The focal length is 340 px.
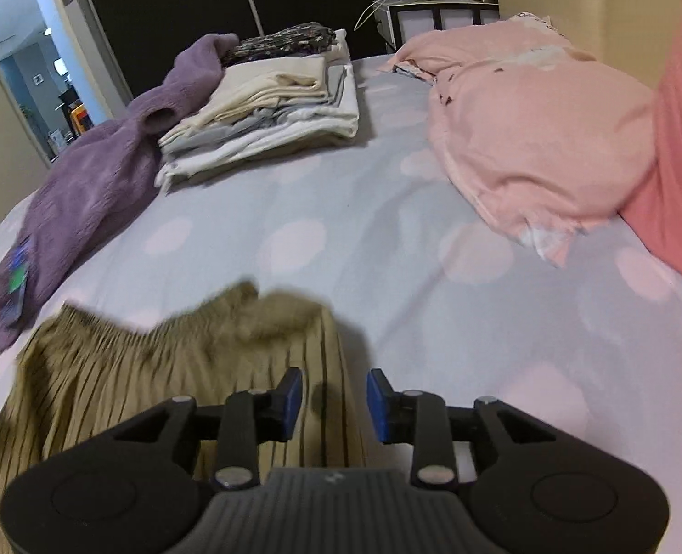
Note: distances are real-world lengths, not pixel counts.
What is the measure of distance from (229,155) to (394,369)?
1.211ft

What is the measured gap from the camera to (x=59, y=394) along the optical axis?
0.228 metres

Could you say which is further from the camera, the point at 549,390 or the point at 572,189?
the point at 572,189

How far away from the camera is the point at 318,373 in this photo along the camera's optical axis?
7.53 inches

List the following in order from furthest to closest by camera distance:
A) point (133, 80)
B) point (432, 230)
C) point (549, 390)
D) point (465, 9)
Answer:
point (133, 80) > point (465, 9) > point (432, 230) > point (549, 390)

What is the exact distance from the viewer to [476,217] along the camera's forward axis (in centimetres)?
31.1

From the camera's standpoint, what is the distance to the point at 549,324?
0.223 meters

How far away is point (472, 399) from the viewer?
0.204 metres

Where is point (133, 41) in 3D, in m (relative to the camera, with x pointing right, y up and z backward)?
(-1.161, 1.349, -1.314)

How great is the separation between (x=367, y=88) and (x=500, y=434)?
26.34 inches

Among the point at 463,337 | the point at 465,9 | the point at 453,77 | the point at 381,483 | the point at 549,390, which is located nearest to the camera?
the point at 381,483

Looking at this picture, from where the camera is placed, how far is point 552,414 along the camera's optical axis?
0.180 meters

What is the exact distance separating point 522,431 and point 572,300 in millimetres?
215

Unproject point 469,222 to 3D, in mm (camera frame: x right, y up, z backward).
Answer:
(123, 53, -309)

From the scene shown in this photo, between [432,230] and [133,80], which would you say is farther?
[133,80]

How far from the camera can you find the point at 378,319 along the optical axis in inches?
10.24

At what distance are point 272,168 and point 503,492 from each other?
463mm

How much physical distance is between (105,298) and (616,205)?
589mm

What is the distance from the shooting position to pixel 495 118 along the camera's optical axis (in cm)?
32.8

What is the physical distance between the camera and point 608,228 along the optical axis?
0.266 meters

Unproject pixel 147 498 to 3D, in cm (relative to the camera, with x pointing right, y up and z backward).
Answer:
(-3.3, -3.7, -4.2)

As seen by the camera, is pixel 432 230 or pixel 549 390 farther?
pixel 432 230

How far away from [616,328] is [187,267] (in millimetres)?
416
